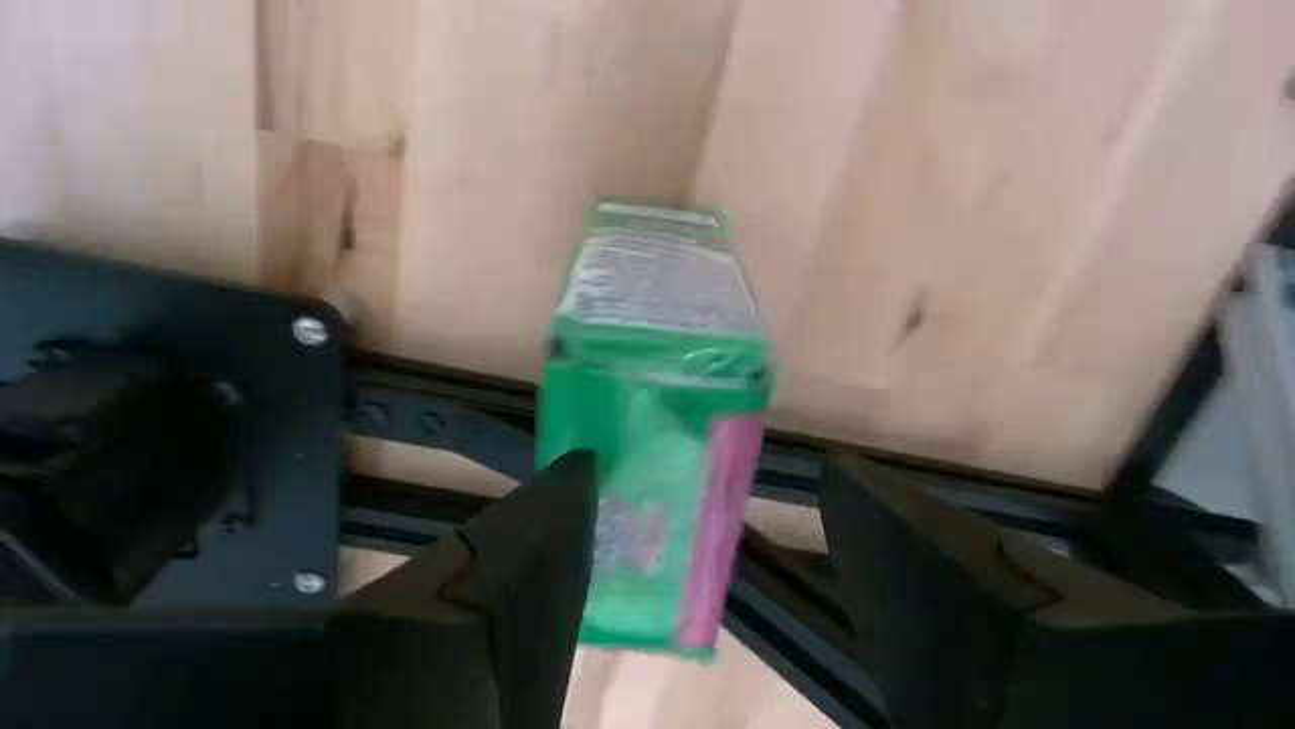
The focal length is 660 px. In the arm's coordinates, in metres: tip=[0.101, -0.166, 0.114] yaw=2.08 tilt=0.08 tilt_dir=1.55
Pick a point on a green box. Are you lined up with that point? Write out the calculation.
Green box: pixel (648, 395)
Going straight down, the gripper lands at: (708, 467)
Error right in the picture ≈ -0.011 m
Error up in the picture ≈ 0.014 m
Picture right, in the arm's axes = (cos(yaw), sin(yaw)) = (cos(2.08), sin(2.08)) = (-0.487, 0.873)
Picture up, in the arm's axes = (-sin(yaw), cos(yaw)) = (-0.873, -0.487)
Move = error right × picture right + error up × picture up = -0.011 × (-0.487, 0.873) + 0.014 × (-0.873, -0.487) = (-0.007, -0.016) m
New position = tip + move = (0.101, -0.166) + (-0.007, -0.016) = (0.094, -0.182) m
Length of the move = √((-0.007)² + (-0.016)²) = 0.017 m
Lined up (within 0.02 m)? 0.017 < 0.02, so yes
